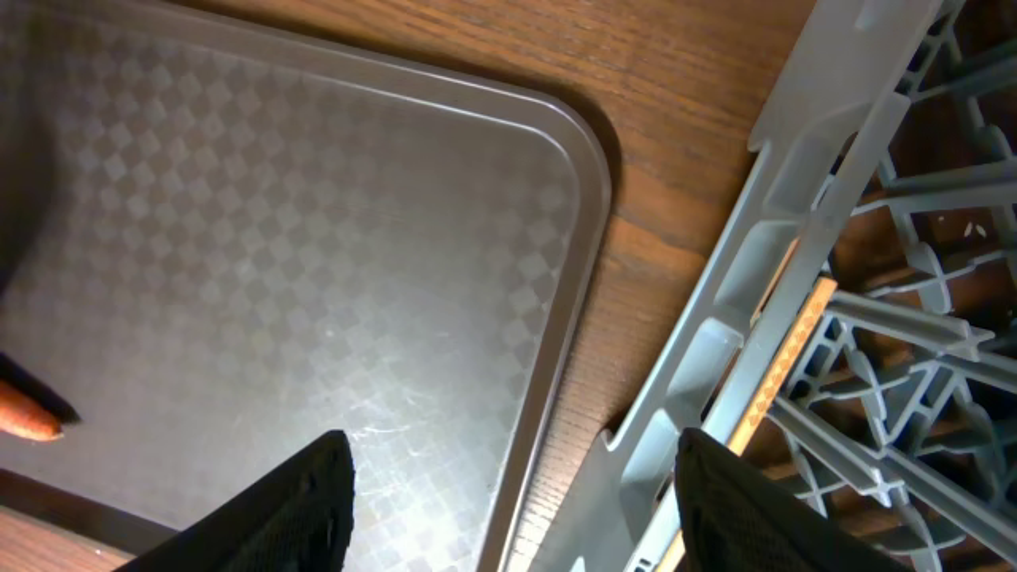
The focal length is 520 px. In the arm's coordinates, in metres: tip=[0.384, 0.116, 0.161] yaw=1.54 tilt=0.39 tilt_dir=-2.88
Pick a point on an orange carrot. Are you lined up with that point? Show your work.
Orange carrot: at (29, 421)
Going straight down, the gripper lands at: (544, 335)
Gap right in the image ≈ -0.293 m
Gap up in the image ≈ -0.057 m
Image right, in the arm's axes = (cos(yaw), sin(yaw)) = (cos(1.54), sin(1.54)) = (0.031, 1.000)
Image up, in the arm's axes = (-sin(yaw), cos(yaw)) = (-1.000, 0.031)
Move = gap right × image right + gap up × image up = -0.293 × (0.031, 1.000) + (-0.057) × (-1.000, 0.031) = (0.048, -0.295) m
Goal = tip + move = (0.384, 0.116) + (0.048, -0.295) = (0.432, -0.179) m
Length of the move = √(0.048² + (-0.295)²) = 0.299 m
Lined up (within 0.02 m)? 0.299 ≥ 0.02, so no
